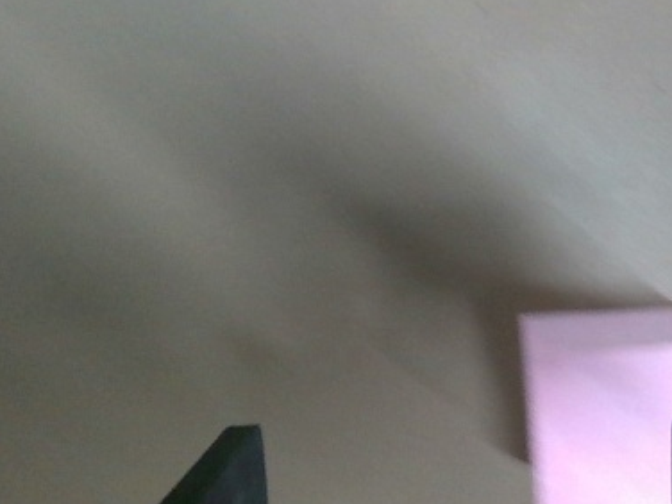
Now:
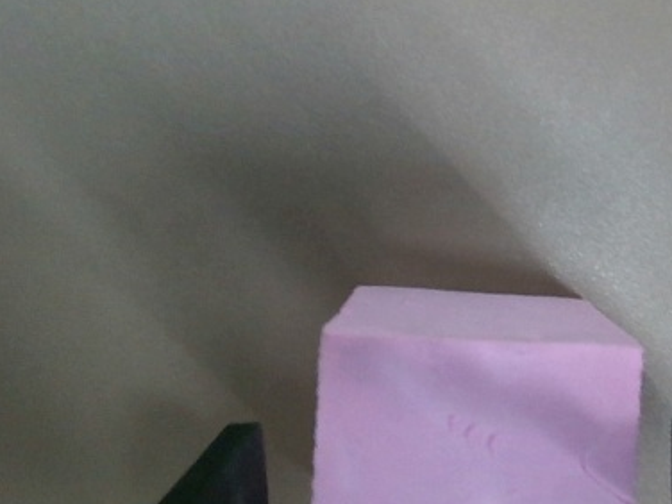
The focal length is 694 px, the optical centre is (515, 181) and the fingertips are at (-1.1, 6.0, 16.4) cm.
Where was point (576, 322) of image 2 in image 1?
out of view
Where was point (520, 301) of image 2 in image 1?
[640, 315]
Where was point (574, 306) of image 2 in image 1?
out of view
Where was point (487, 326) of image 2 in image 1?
[625, 336]
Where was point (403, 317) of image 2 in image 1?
[570, 336]
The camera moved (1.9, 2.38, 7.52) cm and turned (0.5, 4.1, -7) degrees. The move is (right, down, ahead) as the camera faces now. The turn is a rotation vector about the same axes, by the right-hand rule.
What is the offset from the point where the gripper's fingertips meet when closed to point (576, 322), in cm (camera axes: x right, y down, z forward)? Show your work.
Same point in image 1: out of view, so can't triangulate
Depth by eye ≈ 15.9 cm
Right of the camera = (x - centre x) * depth / focal length = (576 - 515) * 15.9 / 694 = 1.4 cm
Down from the camera = (y - centre y) * depth / focal length = (322 - 181) * 15.9 / 694 = 3.2 cm
Offset = (right, down, depth) - fingertips = (1.4, 3.2, 15.9) - (-1.1, 6.0, 16.4) = (2.5, -2.8, -0.5) cm
If I closed now, would that point be between the fingertips? no
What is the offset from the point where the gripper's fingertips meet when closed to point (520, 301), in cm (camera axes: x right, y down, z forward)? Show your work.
Same point in image 1: (640, 315)
Lens distortion: small
With the camera's turn undone = (640, 315) rotated by (-0.5, -4.1, 7) degrees = (572, 331)
Parallax in x = 572 - 520 = 52 px
Pixels from centre = 572 - 515 = 57 px
Depth = (focal length * move right - pixels from centre * move ahead) / parallax = (694 * 1.9 - 57 * 7.52) / 52 = (1318.6 - 428.64) / 52 = 889.96 / 52 = 17.1 cm
Right of the camera = (x - centre x) * depth / focal length = (520 - 515) * 17.1 / 694 = 0.1 cm
Down from the camera = (y - centre y) * depth / focal length = (301 - 181) * 17.1 / 694 = 3.0 cm
Offset = (right, down, depth) - fingertips = (0.1, 3.0, 17.1) - (-1.1, 6.0, 16.4) = (1.2, -3.0, 0.7) cm
If I closed now, would that point be between the fingertips? no
